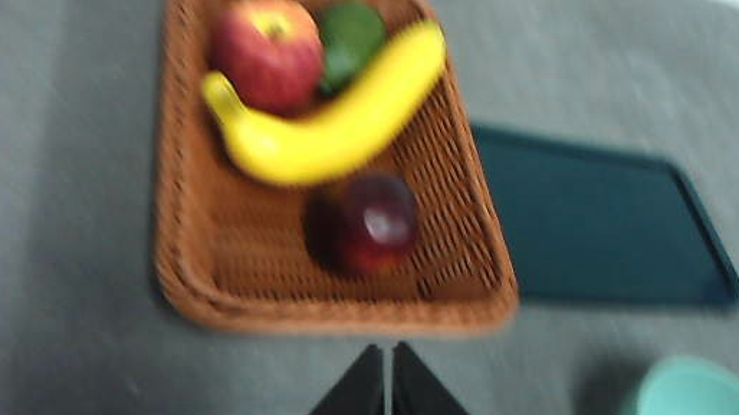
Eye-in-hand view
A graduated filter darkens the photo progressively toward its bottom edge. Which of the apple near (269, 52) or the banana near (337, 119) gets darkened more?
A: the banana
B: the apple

A: the banana

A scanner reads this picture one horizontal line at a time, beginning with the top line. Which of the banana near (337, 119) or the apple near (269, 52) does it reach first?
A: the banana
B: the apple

B: the apple

